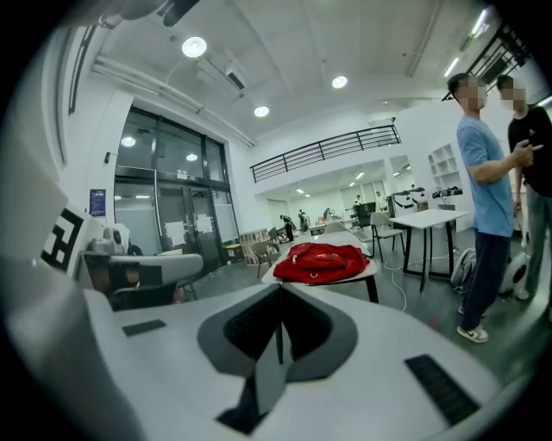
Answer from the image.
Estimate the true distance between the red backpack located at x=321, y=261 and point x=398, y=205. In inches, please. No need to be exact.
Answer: 158in
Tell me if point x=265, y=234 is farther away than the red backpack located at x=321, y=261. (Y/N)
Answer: Y
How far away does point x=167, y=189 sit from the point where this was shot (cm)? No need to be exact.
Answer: 252cm
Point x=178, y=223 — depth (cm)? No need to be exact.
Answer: 270cm
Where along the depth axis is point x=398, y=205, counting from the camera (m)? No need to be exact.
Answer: 2.98m
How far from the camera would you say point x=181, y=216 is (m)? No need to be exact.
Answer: 2.79m
